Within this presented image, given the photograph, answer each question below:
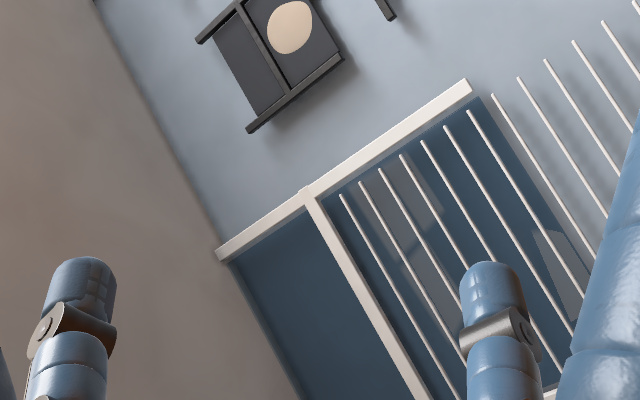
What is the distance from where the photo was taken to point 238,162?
2296 millimetres

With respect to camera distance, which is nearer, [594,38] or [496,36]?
[594,38]

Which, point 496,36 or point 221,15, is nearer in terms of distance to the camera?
point 496,36

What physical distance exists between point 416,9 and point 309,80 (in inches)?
16.56

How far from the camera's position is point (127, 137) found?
7.415 feet

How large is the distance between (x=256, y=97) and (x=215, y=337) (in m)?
0.870

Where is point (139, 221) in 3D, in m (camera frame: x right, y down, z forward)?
(-0.635, 0.076, 2.081)

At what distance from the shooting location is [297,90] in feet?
6.735

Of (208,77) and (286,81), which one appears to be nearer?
(286,81)

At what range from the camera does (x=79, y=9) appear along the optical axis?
2438mm

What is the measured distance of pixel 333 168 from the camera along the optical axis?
2.110 m

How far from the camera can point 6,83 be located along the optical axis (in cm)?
194.0

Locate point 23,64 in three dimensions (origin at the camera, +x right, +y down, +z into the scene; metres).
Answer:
(-1.024, -0.468, 2.041)

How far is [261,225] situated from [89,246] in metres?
0.610

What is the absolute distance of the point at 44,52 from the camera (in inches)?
84.67

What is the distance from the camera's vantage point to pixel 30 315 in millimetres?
1592

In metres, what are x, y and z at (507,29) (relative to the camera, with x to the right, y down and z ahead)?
(0.566, -0.514, 1.784)

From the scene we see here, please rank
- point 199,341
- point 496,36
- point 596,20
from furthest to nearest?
point 199,341
point 496,36
point 596,20

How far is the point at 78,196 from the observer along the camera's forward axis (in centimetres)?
192.9

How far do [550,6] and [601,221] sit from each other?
0.645 m

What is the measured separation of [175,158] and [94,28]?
64.1 cm

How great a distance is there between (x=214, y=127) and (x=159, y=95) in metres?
0.305

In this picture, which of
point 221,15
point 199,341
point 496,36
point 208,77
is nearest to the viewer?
point 496,36
